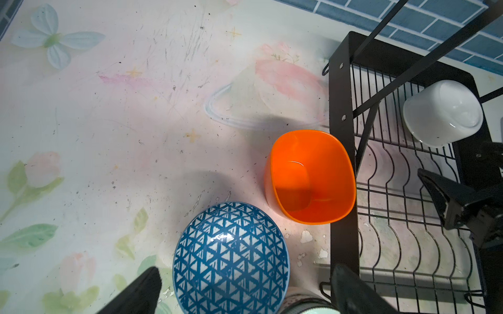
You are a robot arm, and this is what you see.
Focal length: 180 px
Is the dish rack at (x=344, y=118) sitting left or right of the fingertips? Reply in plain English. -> The dish rack at (x=344, y=118)? right.
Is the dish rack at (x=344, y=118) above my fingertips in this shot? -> Yes.
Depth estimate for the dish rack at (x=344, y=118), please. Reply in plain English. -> Depth: 10.7 in.
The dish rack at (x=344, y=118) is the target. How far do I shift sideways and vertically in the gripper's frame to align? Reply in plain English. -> It's 6.0 in to the right and 1.2 in up.
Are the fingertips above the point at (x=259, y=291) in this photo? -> Yes.
